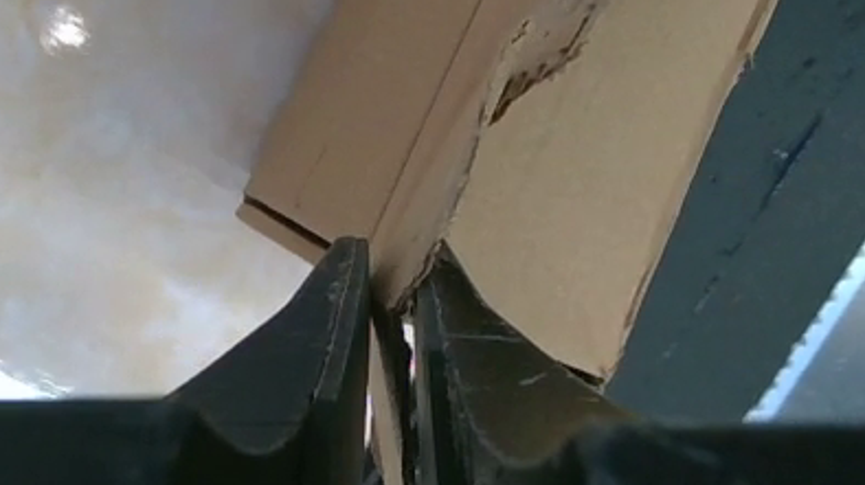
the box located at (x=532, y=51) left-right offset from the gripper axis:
2.5 cm to the right
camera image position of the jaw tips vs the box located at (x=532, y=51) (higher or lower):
lower
